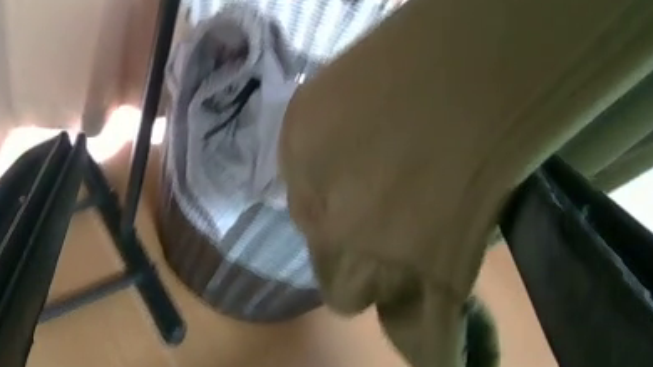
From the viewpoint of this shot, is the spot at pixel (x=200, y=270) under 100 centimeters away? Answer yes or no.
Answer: Yes.
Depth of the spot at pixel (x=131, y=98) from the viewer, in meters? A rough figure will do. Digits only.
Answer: 0.89
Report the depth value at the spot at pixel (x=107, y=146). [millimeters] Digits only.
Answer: 922
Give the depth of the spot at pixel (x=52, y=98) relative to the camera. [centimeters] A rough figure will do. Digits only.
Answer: 76
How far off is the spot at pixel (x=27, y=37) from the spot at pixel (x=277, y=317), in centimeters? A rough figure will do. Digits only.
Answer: 56
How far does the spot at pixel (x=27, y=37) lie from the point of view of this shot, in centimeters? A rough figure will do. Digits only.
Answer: 66
